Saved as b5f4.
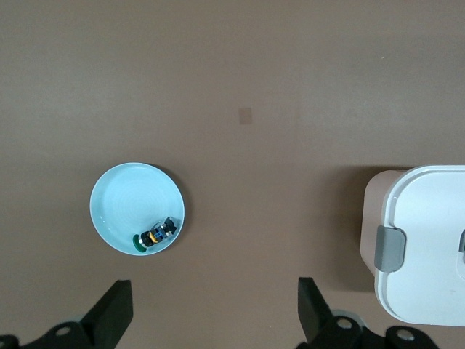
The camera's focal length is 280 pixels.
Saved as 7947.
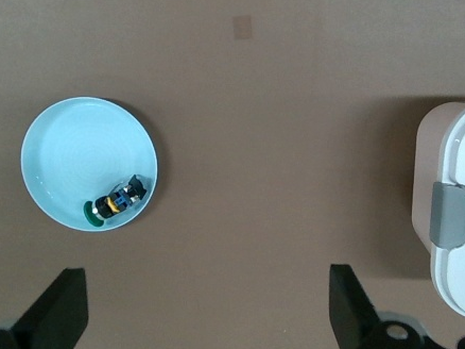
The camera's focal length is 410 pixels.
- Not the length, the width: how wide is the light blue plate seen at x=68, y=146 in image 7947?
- about 186 mm
